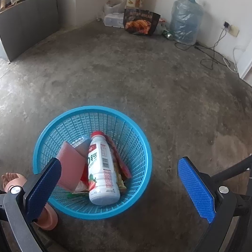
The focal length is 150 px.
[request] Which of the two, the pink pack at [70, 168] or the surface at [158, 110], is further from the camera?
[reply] Farther: the surface at [158, 110]
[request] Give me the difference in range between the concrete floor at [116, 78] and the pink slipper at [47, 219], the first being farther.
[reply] About 36.3 cm further away.
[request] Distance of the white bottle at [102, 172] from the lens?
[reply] Estimated at 27.6 cm.
